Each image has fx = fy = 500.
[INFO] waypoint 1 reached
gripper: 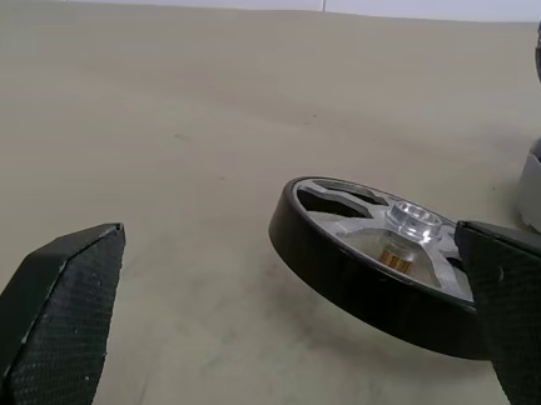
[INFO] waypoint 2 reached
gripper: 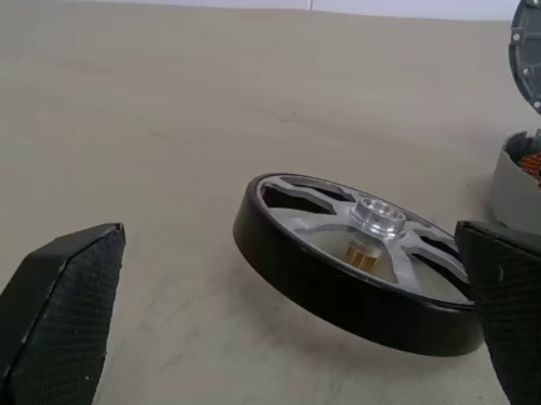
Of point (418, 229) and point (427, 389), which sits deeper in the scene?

point (418, 229)

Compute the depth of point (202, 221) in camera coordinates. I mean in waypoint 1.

185mm

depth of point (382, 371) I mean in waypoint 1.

133mm

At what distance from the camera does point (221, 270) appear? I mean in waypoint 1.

162mm

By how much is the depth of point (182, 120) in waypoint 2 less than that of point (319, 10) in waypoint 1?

386mm

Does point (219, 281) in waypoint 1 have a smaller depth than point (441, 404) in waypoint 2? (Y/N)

N

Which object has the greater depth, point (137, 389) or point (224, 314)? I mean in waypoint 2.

point (224, 314)

